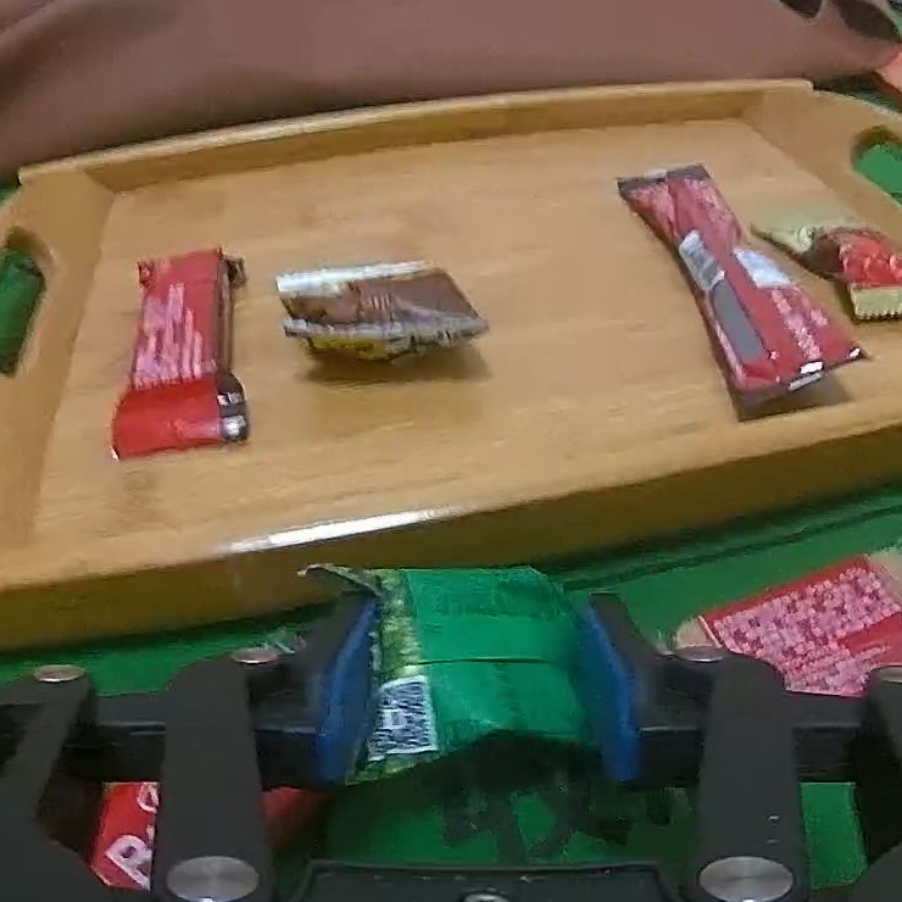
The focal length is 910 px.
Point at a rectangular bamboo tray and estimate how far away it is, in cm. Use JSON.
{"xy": [635, 460], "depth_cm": 19.8}
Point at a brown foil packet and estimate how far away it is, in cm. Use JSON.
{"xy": [351, 311], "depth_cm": 24.7}
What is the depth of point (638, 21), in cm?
47.5
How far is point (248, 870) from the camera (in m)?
0.061
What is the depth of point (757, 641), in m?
0.183
